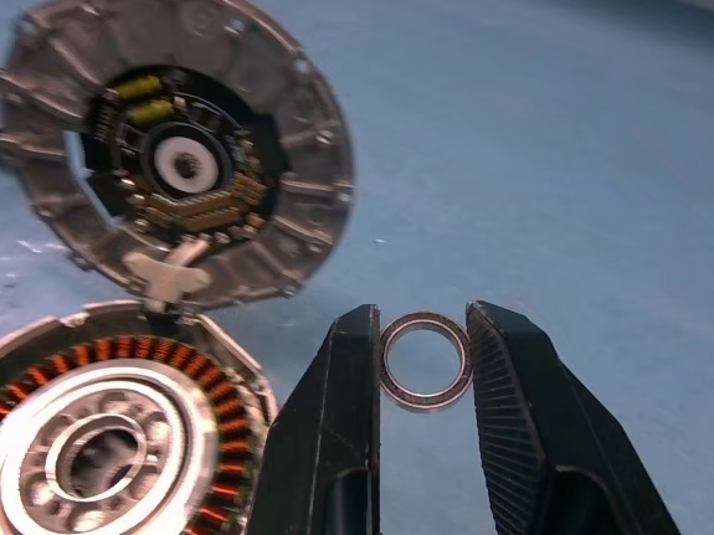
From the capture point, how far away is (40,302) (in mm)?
199

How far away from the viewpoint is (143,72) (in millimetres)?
120

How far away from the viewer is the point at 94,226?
0.463 ft

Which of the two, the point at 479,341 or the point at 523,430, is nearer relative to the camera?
the point at 523,430

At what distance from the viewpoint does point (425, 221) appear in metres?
0.241

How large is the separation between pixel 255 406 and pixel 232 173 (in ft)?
0.219

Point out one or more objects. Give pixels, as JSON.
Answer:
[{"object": "small thin metal ring", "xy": [425, 404]}]

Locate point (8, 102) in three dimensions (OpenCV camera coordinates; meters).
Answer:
(-0.086, -0.041, 0.120)

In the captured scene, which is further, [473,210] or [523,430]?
[473,210]

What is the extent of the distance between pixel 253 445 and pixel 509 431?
3.35 inches

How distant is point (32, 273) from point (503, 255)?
20.7cm

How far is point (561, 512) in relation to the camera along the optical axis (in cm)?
6.3

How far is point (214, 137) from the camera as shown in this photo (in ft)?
0.428

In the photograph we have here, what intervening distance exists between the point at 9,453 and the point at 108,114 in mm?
91

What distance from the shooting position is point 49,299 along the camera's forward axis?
200 millimetres

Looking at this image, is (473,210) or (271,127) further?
(473,210)

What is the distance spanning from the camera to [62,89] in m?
0.120

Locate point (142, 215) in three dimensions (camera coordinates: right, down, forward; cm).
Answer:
(-6.2, -1.5, 14.2)
